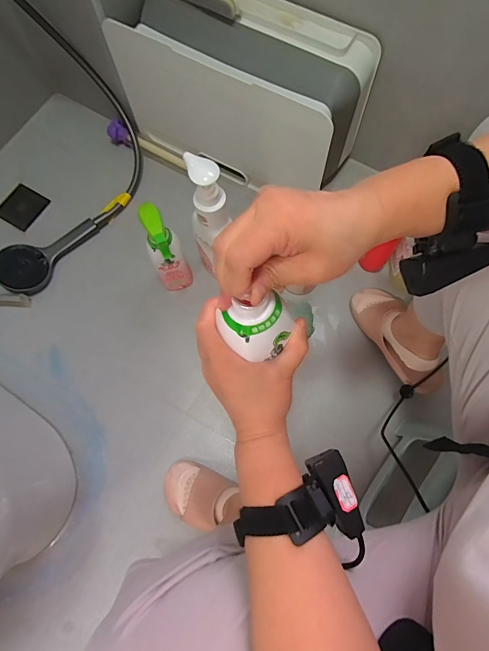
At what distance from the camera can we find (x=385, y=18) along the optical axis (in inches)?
26.29

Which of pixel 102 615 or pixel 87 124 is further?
pixel 87 124

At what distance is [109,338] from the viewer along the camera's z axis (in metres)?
0.812

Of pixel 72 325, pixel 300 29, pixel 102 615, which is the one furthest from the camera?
pixel 72 325

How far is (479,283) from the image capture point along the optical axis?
361 millimetres

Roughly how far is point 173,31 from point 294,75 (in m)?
0.257

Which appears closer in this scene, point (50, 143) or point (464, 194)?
point (464, 194)

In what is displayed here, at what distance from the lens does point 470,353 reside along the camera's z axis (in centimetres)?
39.8

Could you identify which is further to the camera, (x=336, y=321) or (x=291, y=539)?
(x=336, y=321)

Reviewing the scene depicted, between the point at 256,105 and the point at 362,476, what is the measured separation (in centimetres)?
70.9

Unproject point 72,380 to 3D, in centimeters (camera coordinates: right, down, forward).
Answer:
(-35.5, 11.7, 78.4)

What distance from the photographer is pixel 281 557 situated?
0.261 metres

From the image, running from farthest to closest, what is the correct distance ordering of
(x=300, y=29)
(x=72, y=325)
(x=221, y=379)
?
(x=72, y=325) → (x=300, y=29) → (x=221, y=379)

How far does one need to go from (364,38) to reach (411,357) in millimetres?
575

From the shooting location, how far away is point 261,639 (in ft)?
0.785

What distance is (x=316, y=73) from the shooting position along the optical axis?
0.704m

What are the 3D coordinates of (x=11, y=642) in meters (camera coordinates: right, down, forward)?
(-0.401, 0.549, 0.628)

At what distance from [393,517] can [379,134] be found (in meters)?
0.800

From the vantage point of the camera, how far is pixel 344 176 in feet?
3.145

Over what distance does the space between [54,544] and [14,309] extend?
0.494 m

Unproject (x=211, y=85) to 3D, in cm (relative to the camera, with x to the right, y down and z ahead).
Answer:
(-6.0, -43.6, 71.7)

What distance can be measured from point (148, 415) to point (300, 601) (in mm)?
560

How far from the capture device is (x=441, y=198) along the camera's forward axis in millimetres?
250
